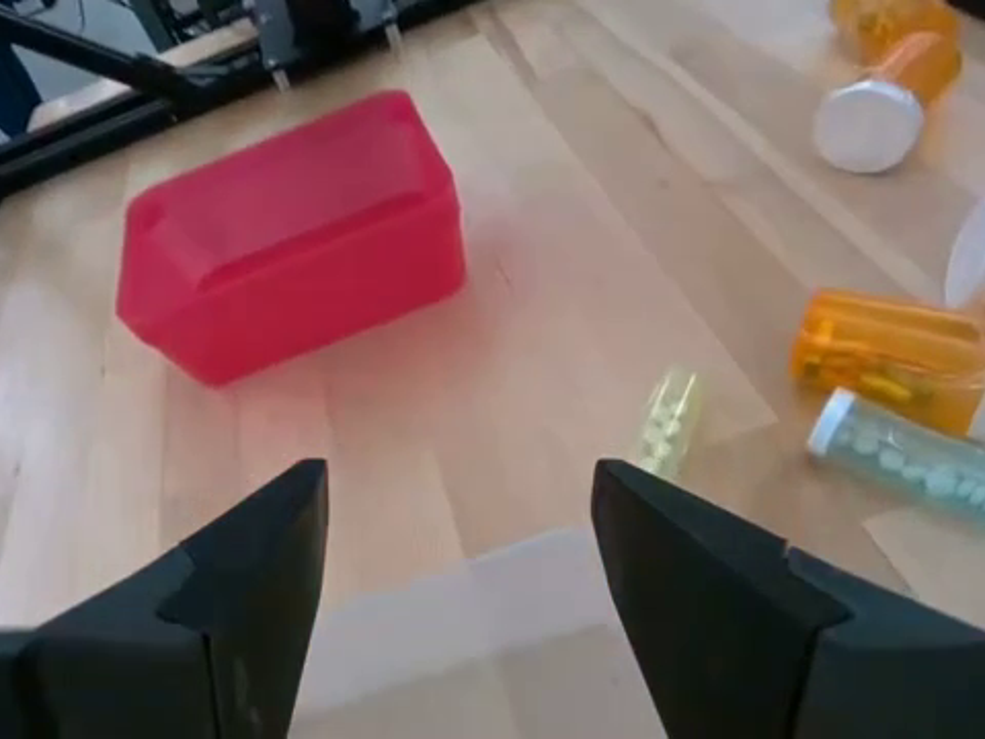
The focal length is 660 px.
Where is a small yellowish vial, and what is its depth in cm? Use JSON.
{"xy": [678, 397], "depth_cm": 28.5}
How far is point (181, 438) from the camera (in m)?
0.357
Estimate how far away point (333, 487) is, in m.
0.310
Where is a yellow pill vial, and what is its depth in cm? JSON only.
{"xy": [869, 122], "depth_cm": 32.3}
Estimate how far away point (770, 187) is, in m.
0.354
